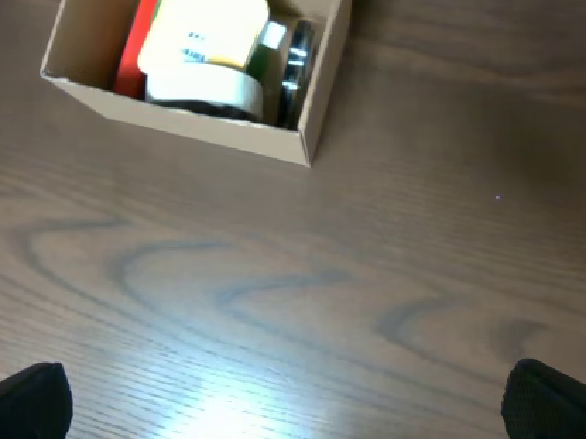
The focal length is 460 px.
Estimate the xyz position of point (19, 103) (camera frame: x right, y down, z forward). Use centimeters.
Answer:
(-25.8, -10.9, 42.5)

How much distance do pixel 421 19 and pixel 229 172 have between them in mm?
213

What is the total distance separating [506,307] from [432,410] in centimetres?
10.0

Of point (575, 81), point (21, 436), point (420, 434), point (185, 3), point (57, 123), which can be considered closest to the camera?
point (21, 436)

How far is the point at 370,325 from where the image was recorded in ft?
1.220

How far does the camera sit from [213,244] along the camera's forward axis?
392 mm

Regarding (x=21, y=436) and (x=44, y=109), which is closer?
(x=21, y=436)

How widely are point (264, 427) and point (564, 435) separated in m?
0.329

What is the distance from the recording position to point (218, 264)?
39.0 centimetres

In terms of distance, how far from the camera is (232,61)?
0.983ft

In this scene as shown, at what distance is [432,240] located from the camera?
376 mm

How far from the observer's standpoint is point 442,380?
0.361 metres

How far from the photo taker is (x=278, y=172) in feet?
1.295

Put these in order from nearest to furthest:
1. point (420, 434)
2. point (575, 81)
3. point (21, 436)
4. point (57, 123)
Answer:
1. point (21, 436)
2. point (420, 434)
3. point (575, 81)
4. point (57, 123)

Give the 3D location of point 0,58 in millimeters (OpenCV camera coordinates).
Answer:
(-280, -154, 433)

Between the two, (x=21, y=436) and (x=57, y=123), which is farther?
(x=57, y=123)

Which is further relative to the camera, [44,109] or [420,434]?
[44,109]

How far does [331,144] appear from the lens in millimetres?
393

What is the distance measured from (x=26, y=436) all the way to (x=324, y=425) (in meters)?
0.321

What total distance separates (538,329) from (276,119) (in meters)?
0.273

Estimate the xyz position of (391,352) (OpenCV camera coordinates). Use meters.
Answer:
(0.079, 0.107, 0.368)

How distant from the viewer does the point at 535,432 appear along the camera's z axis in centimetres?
8.4
